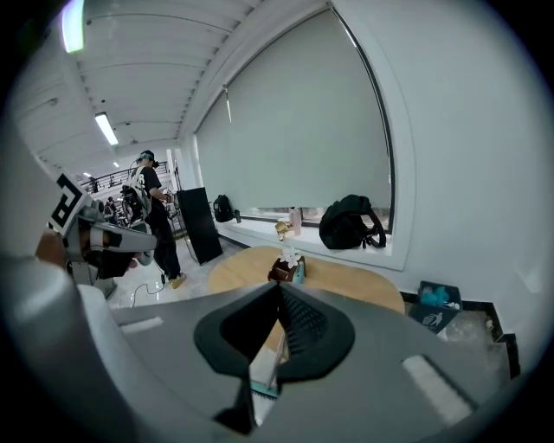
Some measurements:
Camera distance of pixel x=220, y=217? Use meters. Just the number. Answer: 2.22
Order pixel x=299, y=196 and pixel x=236, y=161 by distance to the camera: which is closest? Answer: pixel x=299, y=196
Pick the nearer of pixel x=264, y=134 and pixel x=193, y=131. Answer: pixel x=264, y=134
Out of pixel x=273, y=240 and pixel x=180, y=220, which one is the farther away? Answer: pixel x=180, y=220
